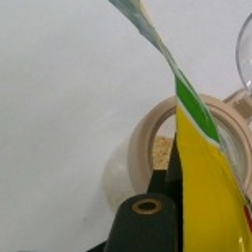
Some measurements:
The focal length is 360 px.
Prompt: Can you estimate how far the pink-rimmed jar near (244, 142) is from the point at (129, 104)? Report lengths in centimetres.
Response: 11.5

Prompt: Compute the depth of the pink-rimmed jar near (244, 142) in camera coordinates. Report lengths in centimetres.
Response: 21.1

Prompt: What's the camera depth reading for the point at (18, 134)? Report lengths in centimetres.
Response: 27.4

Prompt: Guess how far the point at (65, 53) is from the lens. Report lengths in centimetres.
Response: 30.0

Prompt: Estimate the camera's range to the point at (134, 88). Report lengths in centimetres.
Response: 30.5

